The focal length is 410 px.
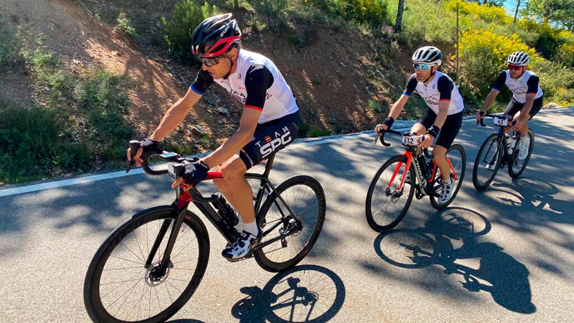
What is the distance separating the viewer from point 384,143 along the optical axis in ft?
15.5

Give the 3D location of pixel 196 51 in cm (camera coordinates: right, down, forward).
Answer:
(-64, -77, 289)

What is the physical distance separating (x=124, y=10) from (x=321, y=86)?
5.60 m

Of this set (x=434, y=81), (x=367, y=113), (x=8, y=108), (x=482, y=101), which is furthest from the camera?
(x=482, y=101)

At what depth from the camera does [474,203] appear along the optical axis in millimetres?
5613

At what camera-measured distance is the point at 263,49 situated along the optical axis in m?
11.9

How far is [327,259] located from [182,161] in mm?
1964

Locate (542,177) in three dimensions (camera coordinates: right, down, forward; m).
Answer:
(4.28, 0.27, 6.89)

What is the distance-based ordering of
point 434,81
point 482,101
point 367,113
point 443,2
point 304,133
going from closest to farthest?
1. point 434,81
2. point 304,133
3. point 367,113
4. point 482,101
5. point 443,2

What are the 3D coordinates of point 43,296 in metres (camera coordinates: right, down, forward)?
(-1.82, 1.01, 3.07)

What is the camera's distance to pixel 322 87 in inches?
470

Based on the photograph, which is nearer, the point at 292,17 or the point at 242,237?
the point at 242,237

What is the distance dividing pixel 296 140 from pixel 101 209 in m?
4.30

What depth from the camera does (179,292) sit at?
313 centimetres

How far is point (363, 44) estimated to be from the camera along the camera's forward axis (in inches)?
583

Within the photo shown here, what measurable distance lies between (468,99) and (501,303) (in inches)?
518

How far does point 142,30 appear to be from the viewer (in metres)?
10.2

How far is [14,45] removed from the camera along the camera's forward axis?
713cm

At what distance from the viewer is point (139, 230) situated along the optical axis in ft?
8.72

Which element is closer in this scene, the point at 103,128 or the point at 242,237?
the point at 242,237

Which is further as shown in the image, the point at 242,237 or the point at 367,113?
the point at 367,113

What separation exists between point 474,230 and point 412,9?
19.5 metres

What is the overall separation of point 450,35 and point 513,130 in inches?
563
